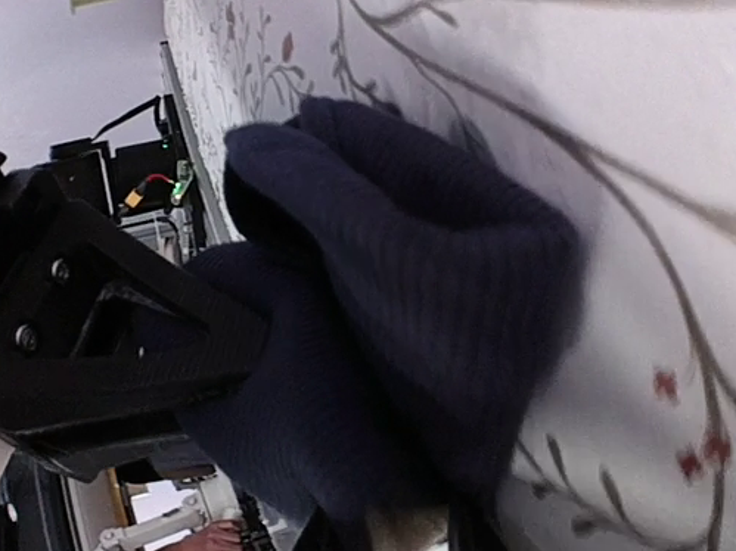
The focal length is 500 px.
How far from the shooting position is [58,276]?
11.8cm

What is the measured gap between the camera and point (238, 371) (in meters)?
0.11

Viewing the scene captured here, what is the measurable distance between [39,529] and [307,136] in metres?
3.96

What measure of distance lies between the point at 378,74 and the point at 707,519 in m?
0.09

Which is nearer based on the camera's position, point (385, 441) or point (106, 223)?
point (385, 441)

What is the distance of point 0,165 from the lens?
117mm

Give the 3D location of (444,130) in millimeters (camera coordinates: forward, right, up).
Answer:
(77, 12, 23)

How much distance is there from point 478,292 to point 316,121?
0.05 metres

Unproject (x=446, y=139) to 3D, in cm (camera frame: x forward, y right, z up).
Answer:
(7.8, 1.2, 2.2)

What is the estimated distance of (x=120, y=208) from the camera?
433mm

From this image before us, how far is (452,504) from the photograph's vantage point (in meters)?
0.09

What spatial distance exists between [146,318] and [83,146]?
0.35 metres

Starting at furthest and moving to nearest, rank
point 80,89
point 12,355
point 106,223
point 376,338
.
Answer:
point 80,89 > point 106,223 > point 12,355 > point 376,338

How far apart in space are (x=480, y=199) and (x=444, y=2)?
31 mm

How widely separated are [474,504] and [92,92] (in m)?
0.68

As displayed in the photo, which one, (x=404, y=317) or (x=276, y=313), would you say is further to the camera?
(x=276, y=313)

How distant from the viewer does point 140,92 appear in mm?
603

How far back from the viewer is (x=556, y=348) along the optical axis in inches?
2.58

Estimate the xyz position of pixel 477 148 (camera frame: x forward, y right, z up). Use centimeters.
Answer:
(7.1, 1.6, 1.9)

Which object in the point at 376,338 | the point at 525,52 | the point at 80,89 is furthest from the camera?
the point at 80,89

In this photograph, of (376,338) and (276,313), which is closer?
(376,338)

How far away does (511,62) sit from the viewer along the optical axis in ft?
0.20

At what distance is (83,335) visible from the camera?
12.5cm
